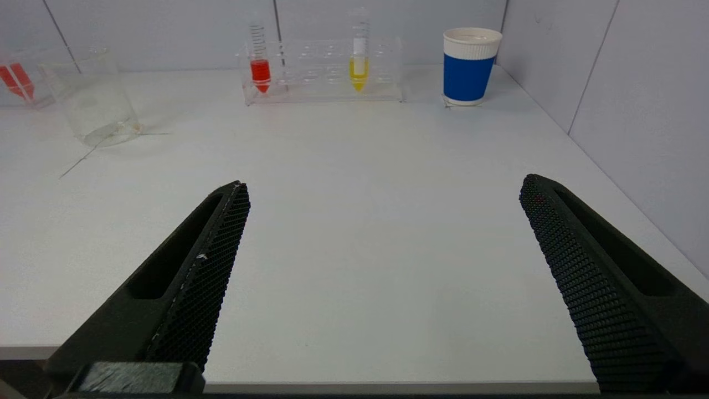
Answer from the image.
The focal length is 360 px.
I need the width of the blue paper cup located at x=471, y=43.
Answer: About 63 mm.
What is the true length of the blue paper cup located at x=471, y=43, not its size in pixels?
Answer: About 108 mm.
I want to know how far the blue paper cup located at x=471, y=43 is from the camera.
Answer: About 457 mm.
